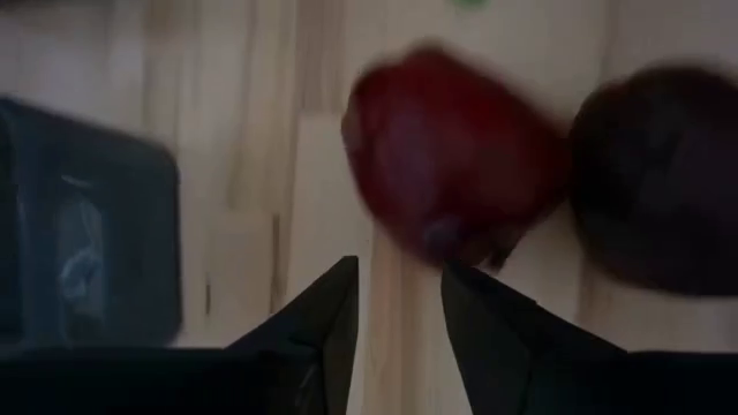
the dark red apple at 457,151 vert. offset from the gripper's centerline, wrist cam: Up: 3.2 cm.
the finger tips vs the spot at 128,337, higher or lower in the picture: Higher.
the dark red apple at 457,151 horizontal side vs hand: Right.
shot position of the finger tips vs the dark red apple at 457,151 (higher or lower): Lower.
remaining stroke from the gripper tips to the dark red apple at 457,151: 2.5 cm.
